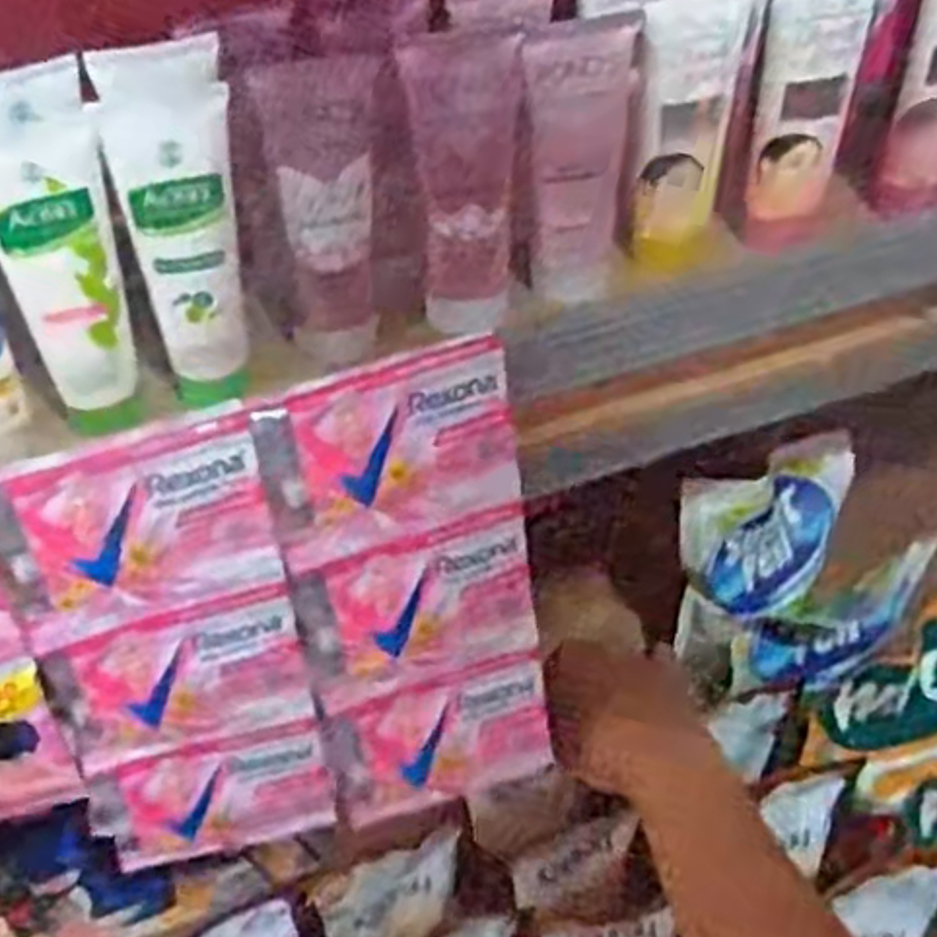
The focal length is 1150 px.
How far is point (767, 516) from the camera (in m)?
0.816
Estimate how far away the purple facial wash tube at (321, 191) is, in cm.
55.9
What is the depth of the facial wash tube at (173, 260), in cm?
53.2
